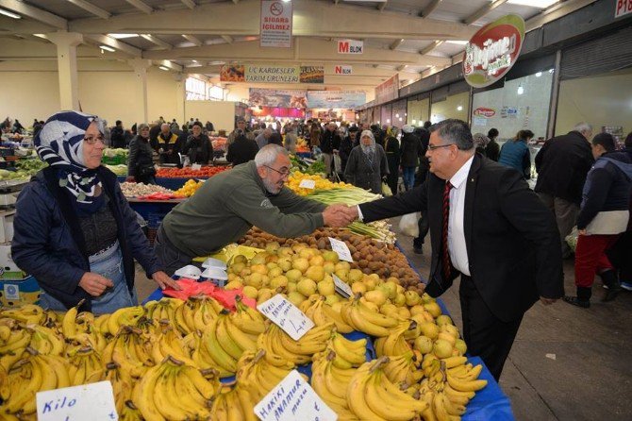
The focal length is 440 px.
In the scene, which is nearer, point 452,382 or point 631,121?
point 452,382

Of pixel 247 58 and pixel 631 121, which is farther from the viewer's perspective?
pixel 247 58

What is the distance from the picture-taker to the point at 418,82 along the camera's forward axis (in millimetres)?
19656

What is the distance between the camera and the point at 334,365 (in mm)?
1605

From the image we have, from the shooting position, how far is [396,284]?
8.91 ft

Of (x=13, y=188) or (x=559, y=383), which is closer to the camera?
(x=559, y=383)

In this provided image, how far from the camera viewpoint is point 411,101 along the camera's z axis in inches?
890

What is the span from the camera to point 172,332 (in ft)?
5.62

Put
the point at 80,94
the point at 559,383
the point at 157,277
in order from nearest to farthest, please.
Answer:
the point at 157,277 → the point at 559,383 → the point at 80,94

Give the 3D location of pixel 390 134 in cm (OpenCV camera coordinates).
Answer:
(211, -214, 1227)

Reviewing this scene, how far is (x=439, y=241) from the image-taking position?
8.71 feet

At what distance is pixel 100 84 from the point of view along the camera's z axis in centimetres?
2461

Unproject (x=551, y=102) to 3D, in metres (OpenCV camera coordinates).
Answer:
(4.80, -2.20, 8.89)

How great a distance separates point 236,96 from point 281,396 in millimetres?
42170

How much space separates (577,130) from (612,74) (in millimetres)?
1780

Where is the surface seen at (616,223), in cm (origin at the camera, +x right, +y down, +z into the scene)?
(327, 14, 475)

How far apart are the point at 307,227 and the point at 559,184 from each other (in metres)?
4.69

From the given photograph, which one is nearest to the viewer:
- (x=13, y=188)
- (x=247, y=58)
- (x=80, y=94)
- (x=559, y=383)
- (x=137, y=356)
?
(x=137, y=356)

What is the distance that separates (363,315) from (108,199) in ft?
5.33

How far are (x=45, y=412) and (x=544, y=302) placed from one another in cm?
233

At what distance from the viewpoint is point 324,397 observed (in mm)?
1454

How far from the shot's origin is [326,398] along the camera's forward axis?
4.77ft

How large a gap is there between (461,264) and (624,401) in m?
2.10
